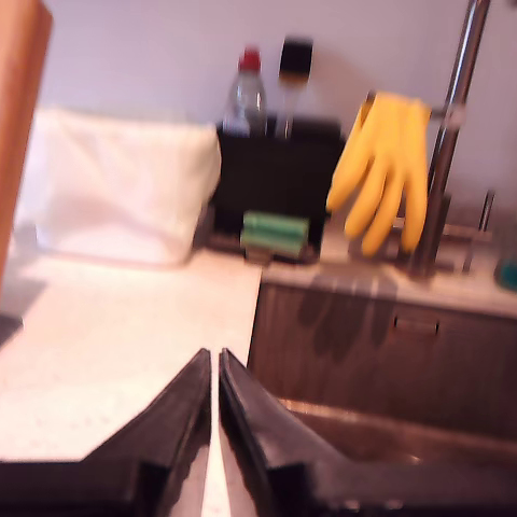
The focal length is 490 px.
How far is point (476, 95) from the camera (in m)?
0.734
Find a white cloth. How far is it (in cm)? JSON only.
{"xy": [119, 189], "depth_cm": 59.2}
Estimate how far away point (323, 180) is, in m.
0.703
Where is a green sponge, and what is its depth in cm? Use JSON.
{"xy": [275, 231], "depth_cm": 73.3}
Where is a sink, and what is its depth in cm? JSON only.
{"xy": [393, 432], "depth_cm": 75.6}
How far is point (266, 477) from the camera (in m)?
0.071
